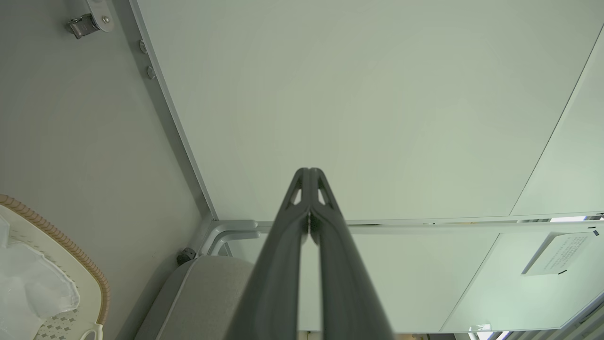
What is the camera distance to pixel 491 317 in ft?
3.946

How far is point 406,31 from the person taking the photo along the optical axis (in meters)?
0.520

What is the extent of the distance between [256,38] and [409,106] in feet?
1.416

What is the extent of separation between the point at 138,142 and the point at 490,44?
92.3 centimetres

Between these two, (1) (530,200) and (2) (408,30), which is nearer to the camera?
(2) (408,30)

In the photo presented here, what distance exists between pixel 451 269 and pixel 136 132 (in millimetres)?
1289

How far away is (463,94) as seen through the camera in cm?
58.6

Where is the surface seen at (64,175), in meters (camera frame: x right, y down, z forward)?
(-0.473, 0.026, 0.435)

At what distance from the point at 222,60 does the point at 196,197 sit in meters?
0.560

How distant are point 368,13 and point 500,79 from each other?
371 millimetres

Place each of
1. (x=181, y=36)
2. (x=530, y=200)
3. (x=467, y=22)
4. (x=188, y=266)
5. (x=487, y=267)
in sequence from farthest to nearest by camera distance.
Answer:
(x=487, y=267), (x=530, y=200), (x=188, y=266), (x=181, y=36), (x=467, y=22)

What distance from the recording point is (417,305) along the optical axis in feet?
3.852

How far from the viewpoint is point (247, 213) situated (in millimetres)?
900

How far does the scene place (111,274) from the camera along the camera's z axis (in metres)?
0.529

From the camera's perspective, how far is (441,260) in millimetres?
960

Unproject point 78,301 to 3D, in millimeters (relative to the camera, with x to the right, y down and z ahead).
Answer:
(-368, 228, 352)

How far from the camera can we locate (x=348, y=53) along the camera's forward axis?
55.9cm

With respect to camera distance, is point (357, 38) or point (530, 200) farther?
point (530, 200)

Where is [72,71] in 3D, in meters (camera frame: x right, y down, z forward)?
(-0.476, -0.189, 0.450)

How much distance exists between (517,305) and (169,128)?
1.809 meters

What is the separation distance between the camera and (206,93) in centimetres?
63.9

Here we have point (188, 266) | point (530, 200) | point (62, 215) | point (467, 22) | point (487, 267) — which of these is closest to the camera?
point (62, 215)
